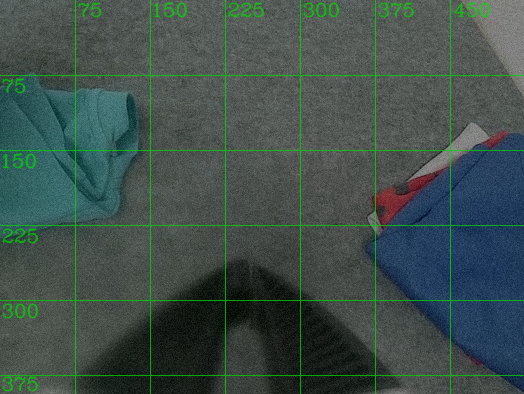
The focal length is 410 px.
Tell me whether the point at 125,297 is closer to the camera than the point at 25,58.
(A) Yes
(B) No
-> A
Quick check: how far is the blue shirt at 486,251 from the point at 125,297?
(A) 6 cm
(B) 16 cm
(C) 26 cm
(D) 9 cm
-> C
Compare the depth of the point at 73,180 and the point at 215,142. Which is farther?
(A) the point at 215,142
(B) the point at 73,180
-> A
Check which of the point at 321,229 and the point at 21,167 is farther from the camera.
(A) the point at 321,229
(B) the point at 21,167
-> A
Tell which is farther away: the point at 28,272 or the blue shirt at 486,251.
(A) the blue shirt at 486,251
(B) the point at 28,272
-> A
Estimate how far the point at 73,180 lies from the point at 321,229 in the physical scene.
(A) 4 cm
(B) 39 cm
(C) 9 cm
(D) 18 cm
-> D
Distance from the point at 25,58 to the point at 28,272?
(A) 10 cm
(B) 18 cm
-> B
